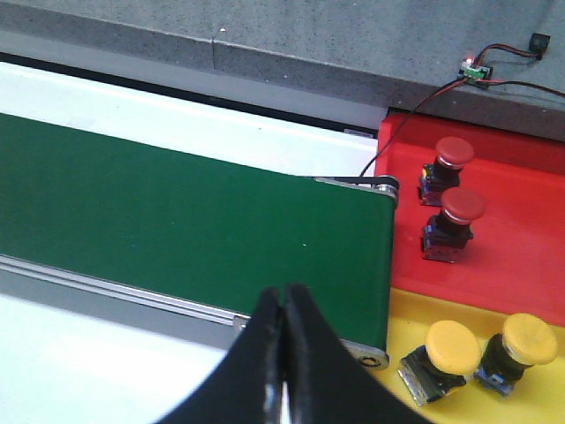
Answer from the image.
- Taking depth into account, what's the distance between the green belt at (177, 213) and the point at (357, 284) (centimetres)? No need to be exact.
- ~16 cm.
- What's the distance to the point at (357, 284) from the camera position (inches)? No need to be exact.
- ~13 in.
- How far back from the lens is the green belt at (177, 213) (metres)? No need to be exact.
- ~0.37 m.
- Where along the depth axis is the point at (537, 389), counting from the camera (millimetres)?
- ~359 mm.
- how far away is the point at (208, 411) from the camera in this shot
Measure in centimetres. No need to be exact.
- ~6 cm.
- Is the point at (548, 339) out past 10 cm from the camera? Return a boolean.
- True
